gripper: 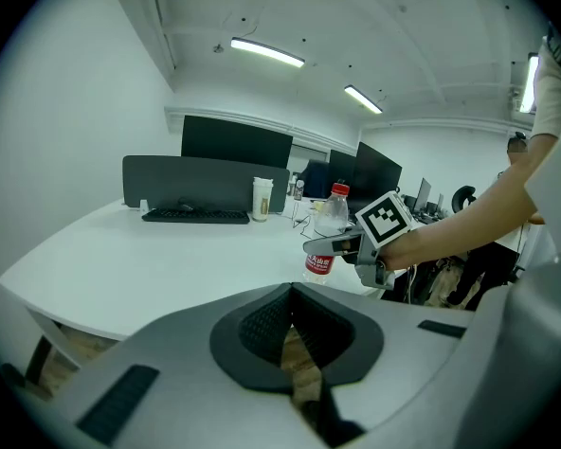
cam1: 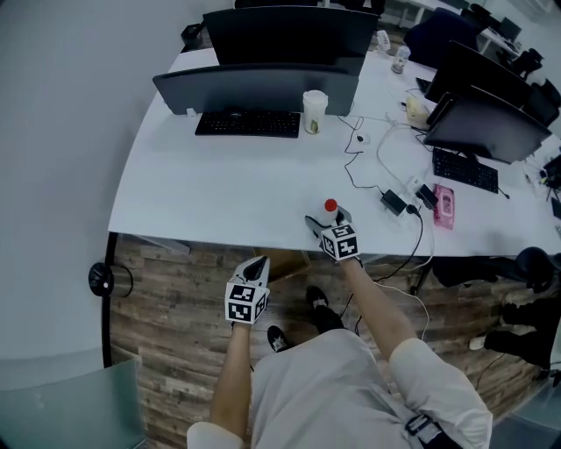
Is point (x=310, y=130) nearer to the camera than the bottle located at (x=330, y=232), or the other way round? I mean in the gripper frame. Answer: bottle located at (x=330, y=232)
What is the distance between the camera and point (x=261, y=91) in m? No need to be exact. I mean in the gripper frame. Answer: 2.4
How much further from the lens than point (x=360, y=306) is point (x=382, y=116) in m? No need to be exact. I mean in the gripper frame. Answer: 2.9
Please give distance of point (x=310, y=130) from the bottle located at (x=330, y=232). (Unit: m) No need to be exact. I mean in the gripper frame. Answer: 3.7
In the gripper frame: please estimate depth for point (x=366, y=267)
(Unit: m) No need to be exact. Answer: 0.2
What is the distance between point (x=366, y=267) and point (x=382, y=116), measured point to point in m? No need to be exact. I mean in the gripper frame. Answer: 5.1
